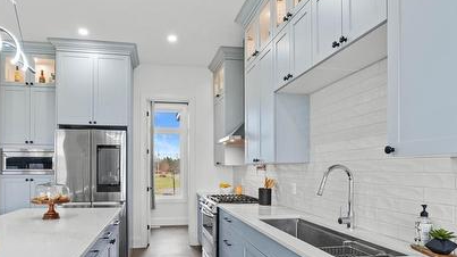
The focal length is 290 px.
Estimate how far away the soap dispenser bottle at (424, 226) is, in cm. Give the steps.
Endpoints: (427, 205), (417, 243)
True span: about 19.8 cm
Apparent span = sqrt((427 - 417)^2 + (243 - 205)^2) = 39 px
Depth = focal length * true span / apparent span = 290 * 19.8 / 39 = 147.2 cm
